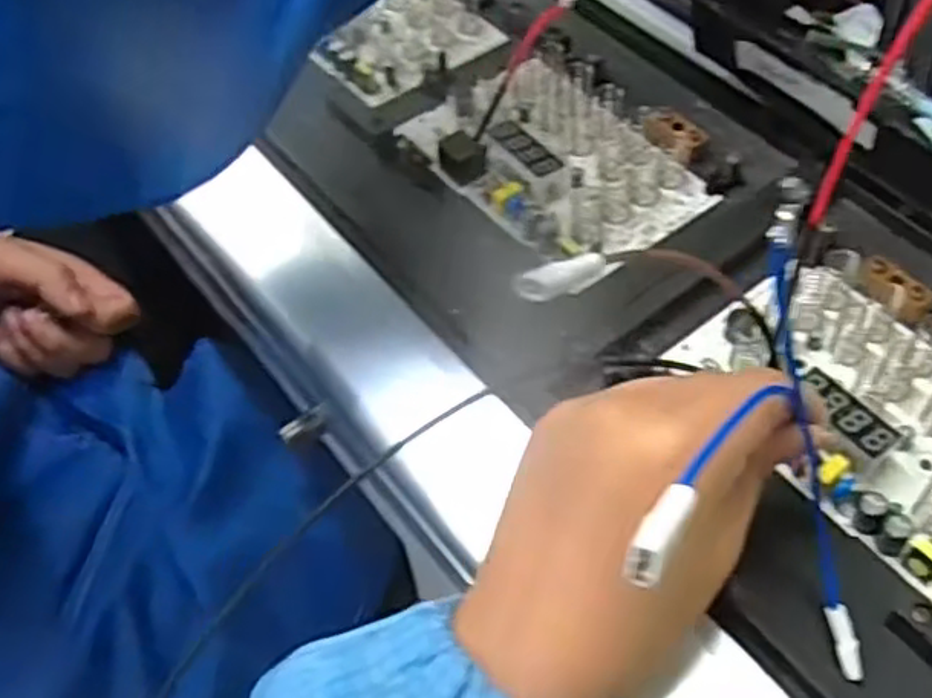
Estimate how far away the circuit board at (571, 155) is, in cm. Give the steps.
Endpoints: (394, 131), (721, 198)
True size ≈ 15.5 cm
Size in the image = √((721 − 394)² + (198 − 131)²) = 334 px
Focal length ≈ 920 px
Distance from the camera = focal length × true size ÷ size in the image = 920 × 15.5 ÷ 334 = 42.7 cm
